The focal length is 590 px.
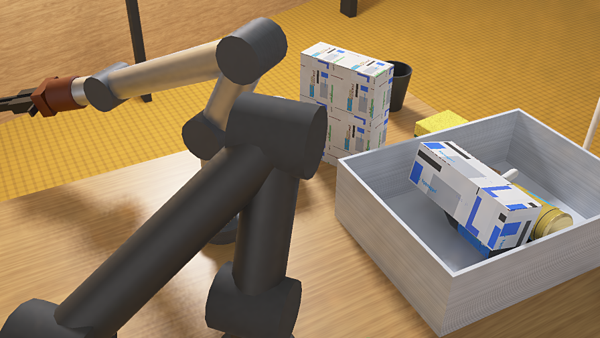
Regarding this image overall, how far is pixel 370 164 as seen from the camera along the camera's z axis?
3.338 ft

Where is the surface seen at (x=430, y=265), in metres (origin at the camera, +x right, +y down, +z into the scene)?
(0.178, 0.131, 0.808)

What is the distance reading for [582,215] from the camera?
105.3 cm

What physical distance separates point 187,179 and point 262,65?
0.440m

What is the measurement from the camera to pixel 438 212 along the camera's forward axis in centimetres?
105.8

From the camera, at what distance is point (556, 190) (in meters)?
1.092

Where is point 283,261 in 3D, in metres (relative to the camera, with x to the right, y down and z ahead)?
(-0.019, 0.107, 0.685)

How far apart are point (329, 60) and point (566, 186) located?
48.5 centimetres

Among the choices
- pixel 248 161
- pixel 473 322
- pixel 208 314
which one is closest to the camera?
pixel 248 161

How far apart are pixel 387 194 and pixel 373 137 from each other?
109mm

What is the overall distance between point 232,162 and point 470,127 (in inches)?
23.65

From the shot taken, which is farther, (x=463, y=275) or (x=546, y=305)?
(x=546, y=305)

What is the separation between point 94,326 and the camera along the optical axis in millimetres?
618

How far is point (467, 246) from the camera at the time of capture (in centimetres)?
98.6

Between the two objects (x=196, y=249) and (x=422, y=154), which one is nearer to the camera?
(x=196, y=249)

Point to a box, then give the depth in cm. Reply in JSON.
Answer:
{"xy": [475, 194], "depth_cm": 88.3}

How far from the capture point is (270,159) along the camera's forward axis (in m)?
0.637

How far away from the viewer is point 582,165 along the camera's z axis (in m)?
1.024
